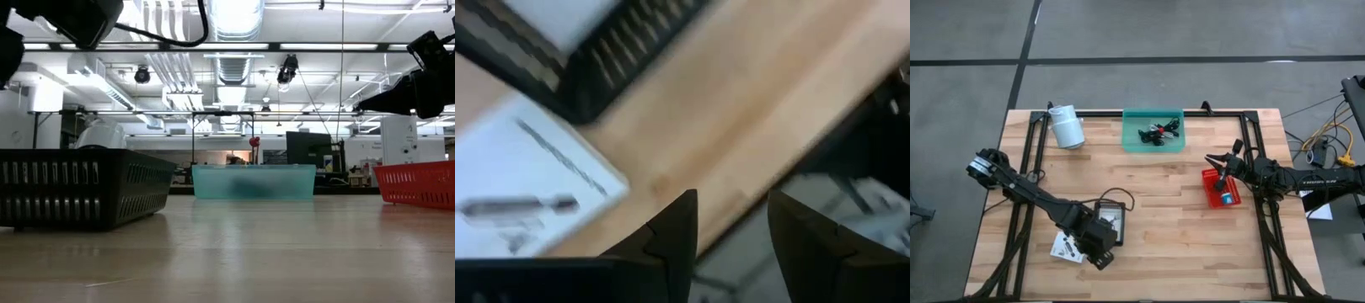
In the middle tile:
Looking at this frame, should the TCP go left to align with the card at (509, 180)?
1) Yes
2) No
1) Yes
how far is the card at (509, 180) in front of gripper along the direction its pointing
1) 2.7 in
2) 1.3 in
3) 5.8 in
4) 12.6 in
1) 2.7 in
